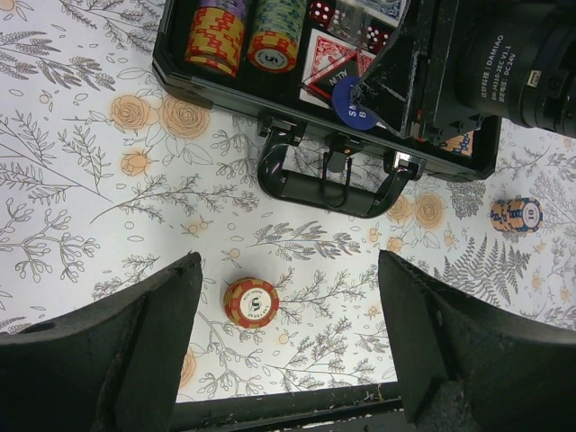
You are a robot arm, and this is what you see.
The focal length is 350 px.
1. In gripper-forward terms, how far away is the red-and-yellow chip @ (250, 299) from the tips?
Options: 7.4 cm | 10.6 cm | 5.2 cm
5.2 cm
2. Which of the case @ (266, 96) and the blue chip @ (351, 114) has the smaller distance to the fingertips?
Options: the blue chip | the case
the case
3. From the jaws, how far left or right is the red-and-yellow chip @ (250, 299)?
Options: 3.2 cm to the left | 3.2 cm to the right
3.2 cm to the left
